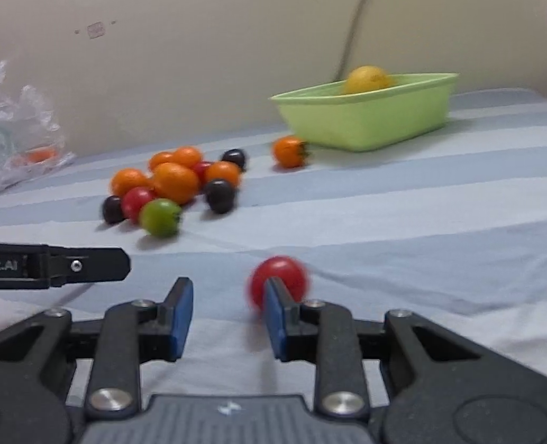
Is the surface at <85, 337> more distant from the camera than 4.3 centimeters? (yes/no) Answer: Yes.
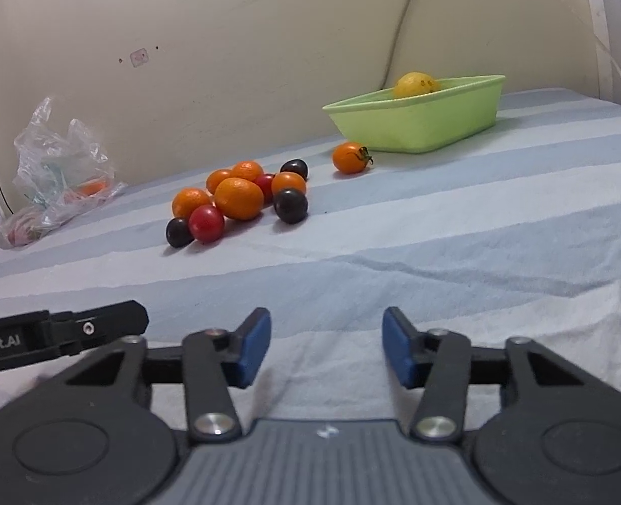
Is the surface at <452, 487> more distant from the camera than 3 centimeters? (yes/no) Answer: Yes.
